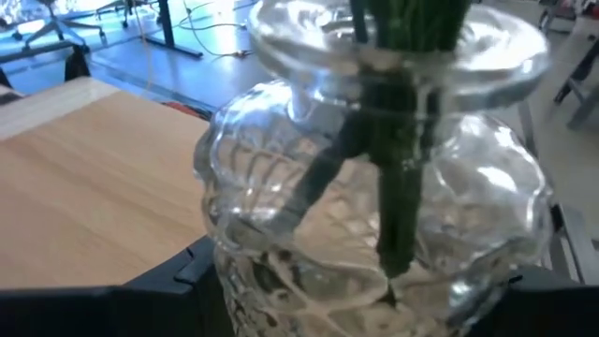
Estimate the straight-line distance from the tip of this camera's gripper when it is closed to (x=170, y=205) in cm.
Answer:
11.7

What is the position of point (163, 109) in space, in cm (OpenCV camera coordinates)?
(-12.1, -5.1, 26.1)

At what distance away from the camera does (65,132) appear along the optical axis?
223mm

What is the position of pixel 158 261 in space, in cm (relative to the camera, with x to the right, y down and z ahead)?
(-7.4, 4.7, 15.4)

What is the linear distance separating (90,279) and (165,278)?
113 millimetres

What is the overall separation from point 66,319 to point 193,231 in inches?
5.44

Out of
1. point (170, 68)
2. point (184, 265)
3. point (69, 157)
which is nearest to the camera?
point (184, 265)

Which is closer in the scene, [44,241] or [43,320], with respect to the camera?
[43,320]

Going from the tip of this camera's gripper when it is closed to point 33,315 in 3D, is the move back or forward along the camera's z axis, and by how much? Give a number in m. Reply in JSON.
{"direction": "back", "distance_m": 0.073}

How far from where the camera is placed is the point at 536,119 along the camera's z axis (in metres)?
2.16

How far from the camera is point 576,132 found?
6.827 ft

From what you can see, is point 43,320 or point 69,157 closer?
point 43,320

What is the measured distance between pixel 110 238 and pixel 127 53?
257.2 cm

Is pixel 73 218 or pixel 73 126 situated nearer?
pixel 73 218

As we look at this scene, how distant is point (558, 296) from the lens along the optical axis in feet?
0.16

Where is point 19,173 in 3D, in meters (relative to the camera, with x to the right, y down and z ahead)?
(-0.178, 0.003, 0.189)

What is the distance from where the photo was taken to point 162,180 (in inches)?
7.80

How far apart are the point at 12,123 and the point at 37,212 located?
106 millimetres

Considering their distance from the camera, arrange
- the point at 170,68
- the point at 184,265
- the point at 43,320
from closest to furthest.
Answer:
1. the point at 43,320
2. the point at 184,265
3. the point at 170,68

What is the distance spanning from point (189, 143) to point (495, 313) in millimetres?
216

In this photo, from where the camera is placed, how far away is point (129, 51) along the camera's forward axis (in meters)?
2.29

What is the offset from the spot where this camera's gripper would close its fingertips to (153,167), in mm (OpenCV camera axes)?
(-113, -20, 97)

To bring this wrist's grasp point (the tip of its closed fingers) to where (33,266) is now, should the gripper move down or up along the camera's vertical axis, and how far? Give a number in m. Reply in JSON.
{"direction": "down", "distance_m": 0.028}

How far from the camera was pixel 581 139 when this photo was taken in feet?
6.65

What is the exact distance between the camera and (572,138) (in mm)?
2026

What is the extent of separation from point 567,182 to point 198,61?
250.2 centimetres

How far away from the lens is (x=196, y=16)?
2.81 metres
